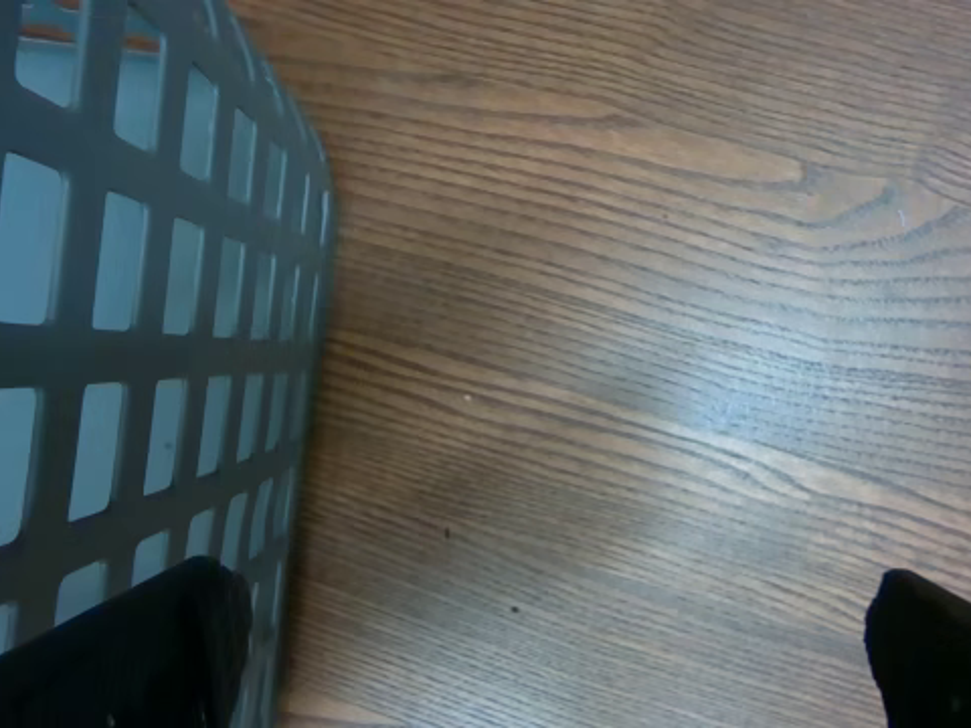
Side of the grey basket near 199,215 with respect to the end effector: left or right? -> left
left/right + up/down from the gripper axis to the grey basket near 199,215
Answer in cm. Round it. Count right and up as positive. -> [-8, 4]
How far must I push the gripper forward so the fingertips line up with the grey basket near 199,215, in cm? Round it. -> 9
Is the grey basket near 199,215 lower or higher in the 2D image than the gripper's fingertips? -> higher
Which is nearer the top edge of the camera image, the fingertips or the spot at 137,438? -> the spot at 137,438
